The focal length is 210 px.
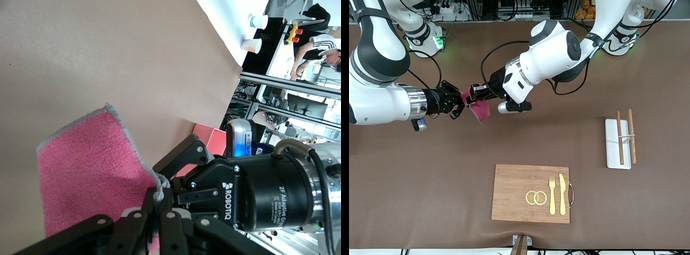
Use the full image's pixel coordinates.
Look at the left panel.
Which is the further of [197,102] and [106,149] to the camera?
[197,102]

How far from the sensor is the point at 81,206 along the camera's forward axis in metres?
0.184

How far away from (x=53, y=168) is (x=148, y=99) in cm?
52.8

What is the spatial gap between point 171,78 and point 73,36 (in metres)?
0.371

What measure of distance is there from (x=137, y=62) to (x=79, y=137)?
0.467m

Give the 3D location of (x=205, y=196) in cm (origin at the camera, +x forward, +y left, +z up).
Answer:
(20.6, -3.4, -6.7)

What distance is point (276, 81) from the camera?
3.478 feet

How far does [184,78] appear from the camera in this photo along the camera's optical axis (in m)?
0.811

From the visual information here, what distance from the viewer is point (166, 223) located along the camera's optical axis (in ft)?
0.362

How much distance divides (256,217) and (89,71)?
46.8 cm

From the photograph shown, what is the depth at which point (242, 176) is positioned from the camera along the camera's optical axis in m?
0.214

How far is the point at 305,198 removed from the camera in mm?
203

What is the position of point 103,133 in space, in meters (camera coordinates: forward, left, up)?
(0.179, 0.060, -0.003)

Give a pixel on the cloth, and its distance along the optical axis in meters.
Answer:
[90, 175], 0.179 meters

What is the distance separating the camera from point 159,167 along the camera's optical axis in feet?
0.710

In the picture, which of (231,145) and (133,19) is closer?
(231,145)

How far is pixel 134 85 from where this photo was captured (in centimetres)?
62.3
